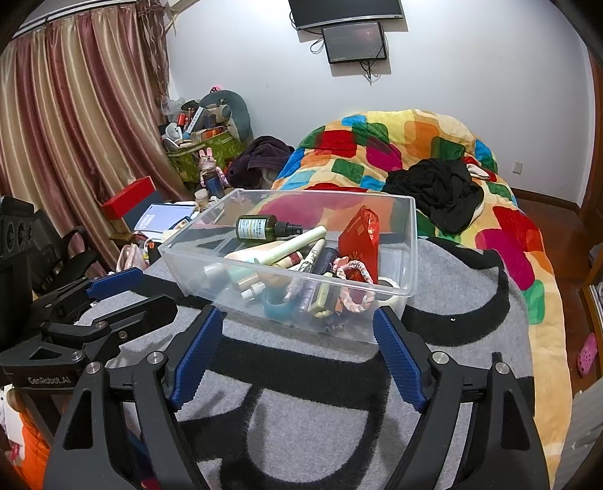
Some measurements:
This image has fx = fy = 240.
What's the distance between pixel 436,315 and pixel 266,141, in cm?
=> 112.8 cm
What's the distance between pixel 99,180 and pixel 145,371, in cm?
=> 195.2 cm
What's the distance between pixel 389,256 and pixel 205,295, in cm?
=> 22.9 cm
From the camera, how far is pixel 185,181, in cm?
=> 184.9 cm
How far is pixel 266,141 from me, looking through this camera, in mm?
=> 1112 mm
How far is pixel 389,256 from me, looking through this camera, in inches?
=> 11.3 in
